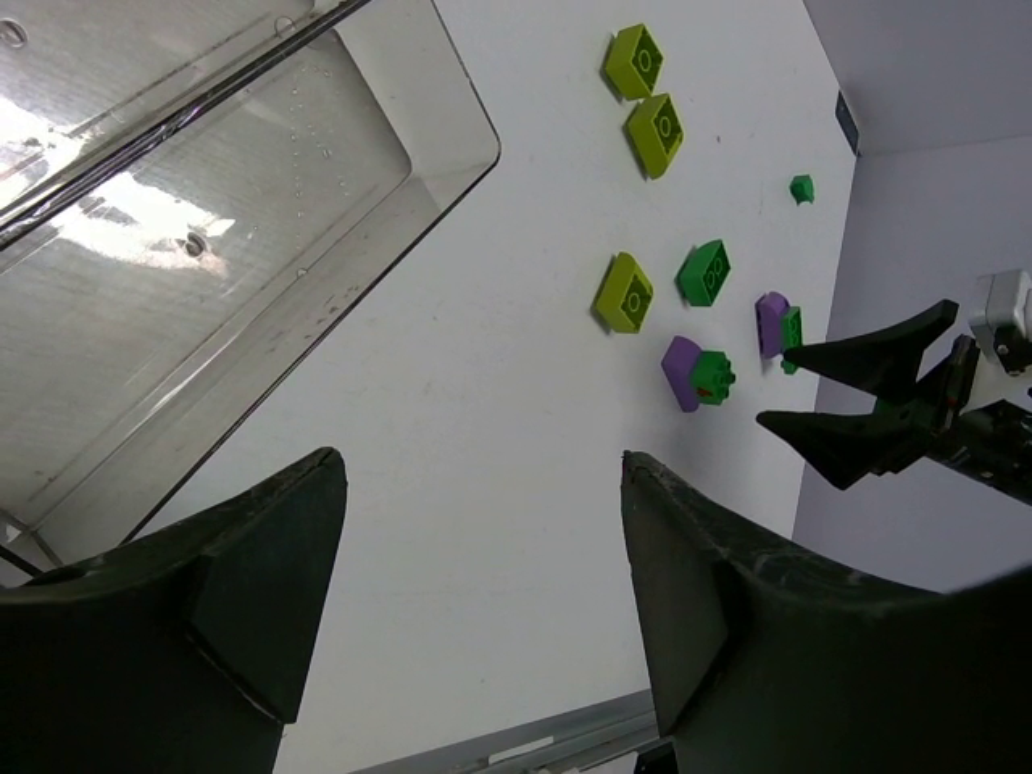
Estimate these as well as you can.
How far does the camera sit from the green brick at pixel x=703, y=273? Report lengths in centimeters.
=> 50.7cm
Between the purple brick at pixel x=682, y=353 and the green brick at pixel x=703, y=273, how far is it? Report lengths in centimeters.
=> 6.6cm
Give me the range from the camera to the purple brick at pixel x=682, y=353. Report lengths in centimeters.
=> 51.3cm
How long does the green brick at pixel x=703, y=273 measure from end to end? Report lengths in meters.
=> 0.056m
